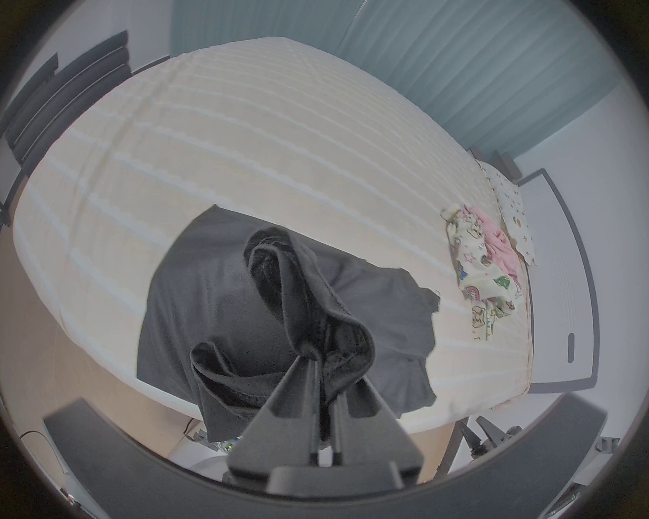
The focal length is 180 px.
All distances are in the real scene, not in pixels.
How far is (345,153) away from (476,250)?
342 millimetres

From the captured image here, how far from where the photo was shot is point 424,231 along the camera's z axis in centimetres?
33.2

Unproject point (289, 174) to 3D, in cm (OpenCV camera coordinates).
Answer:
(-5.1, -12.8, 24.5)

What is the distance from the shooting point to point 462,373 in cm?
27.1

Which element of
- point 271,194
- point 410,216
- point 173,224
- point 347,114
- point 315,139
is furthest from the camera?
point 347,114

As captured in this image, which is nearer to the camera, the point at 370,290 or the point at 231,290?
the point at 231,290

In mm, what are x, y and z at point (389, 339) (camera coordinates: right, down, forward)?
(85, 103, 205)

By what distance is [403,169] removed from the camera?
37.9 cm

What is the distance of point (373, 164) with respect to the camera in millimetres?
333

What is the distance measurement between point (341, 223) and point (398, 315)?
15.4cm

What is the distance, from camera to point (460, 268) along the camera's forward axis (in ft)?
1.081

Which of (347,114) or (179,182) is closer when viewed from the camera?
(179,182)

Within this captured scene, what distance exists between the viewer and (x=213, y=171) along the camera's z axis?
0.201 m

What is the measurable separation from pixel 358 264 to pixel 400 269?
0.253 ft

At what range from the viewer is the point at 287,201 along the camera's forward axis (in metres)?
0.231

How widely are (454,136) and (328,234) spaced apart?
1.701m

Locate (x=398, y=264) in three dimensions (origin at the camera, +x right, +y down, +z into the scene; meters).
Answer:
(0.124, 0.008, 0.276)

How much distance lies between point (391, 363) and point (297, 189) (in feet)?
0.900

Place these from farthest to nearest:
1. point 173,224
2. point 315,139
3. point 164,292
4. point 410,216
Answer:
point 410,216 → point 315,139 → point 173,224 → point 164,292

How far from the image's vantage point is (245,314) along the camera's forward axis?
0.159m

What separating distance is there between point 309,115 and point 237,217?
295 millimetres

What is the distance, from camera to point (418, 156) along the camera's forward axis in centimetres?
44.5

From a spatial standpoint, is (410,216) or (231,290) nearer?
(231,290)
